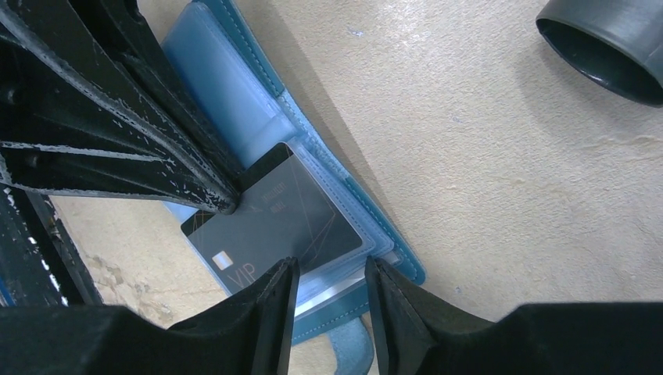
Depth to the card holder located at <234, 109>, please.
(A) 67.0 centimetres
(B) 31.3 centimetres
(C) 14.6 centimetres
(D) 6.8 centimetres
C
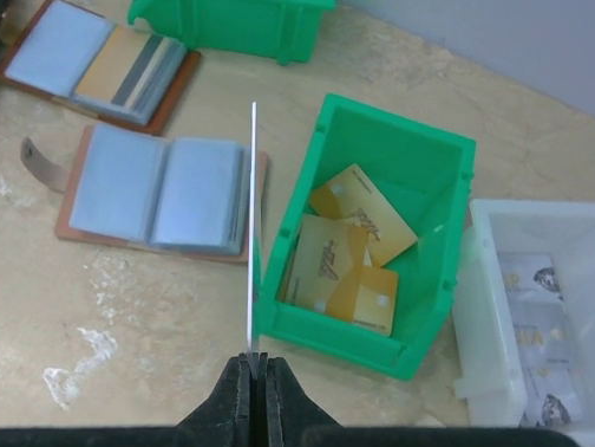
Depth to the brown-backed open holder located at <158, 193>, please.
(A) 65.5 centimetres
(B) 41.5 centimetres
B
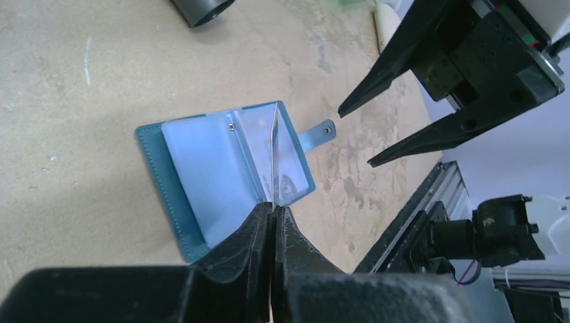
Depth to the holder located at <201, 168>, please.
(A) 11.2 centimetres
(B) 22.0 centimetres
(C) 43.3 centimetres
B
